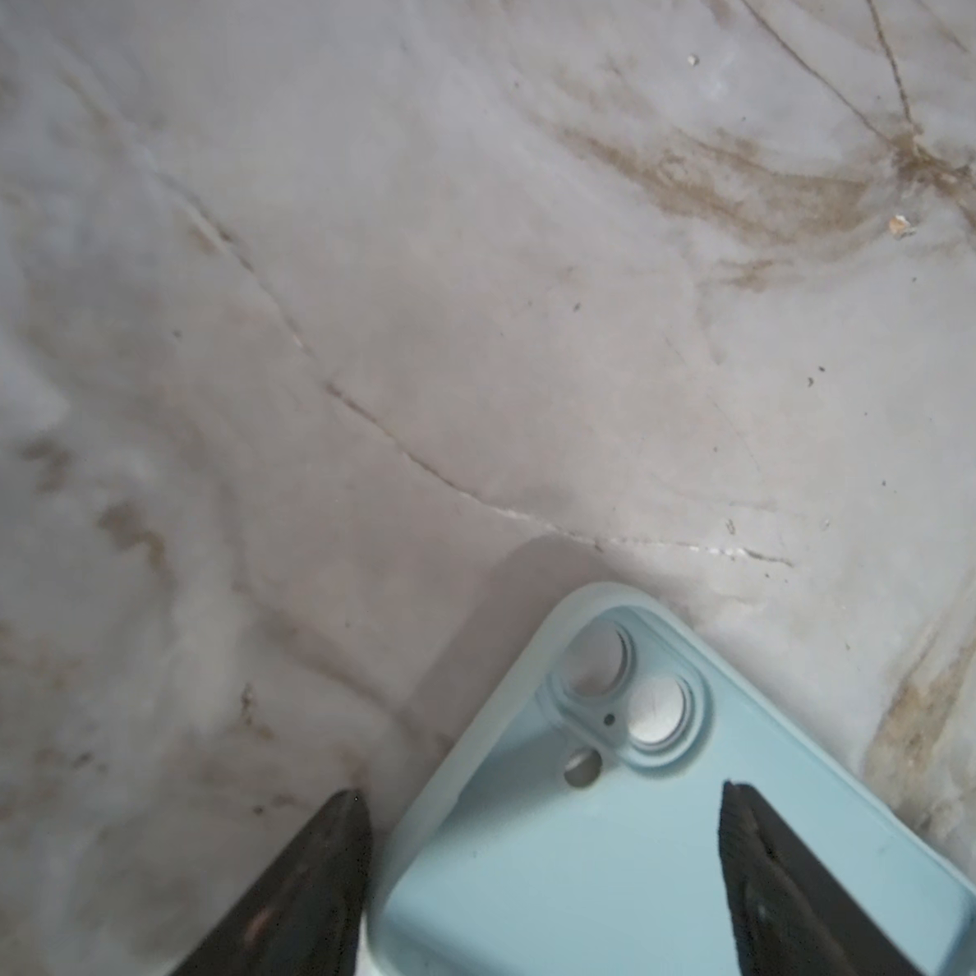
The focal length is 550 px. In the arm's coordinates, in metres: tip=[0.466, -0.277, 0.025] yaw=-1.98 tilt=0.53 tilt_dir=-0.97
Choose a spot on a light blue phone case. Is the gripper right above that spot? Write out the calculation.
Light blue phone case: pixel (536, 875)
Where the gripper would land: (520, 794)
Offset right in the picture ≈ 0.004 m
Offset up in the picture ≈ -0.016 m
Picture right, in the arm's axes = (cos(yaw), sin(yaw)) = (cos(-1.98), sin(-1.98)) = (-0.398, -0.917)
Picture up, in the arm's axes = (-sin(yaw), cos(yaw)) = (0.917, -0.398)
Move = offset right * picture right + offset up * picture up = 0.004 * (-0.398, -0.917) + (-0.016) * (0.917, -0.398) = (-0.016, 0.003) m
Goal = tip + move = (0.466, -0.277) + (-0.016, 0.003) = (0.450, -0.274) m
Distance to move = sqrt((-0.016)^2 + 0.003^2) = 0.016 m
Lined up (within 0.02 m)? 0.016 < 0.02, so yes
